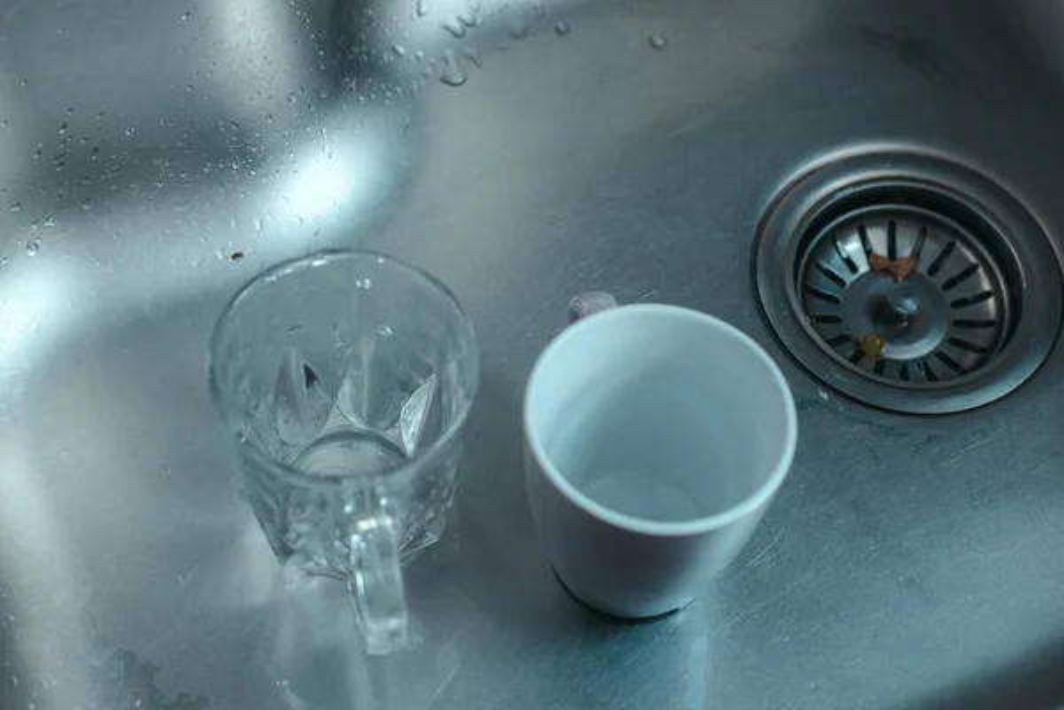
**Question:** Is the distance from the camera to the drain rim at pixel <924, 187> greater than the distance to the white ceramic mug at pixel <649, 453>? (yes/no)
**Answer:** Yes.

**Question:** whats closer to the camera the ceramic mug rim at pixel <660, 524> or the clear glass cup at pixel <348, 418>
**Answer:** The ceramic mug rim.

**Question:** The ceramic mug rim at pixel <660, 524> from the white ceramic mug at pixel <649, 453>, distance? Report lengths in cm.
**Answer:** 9.2 cm.

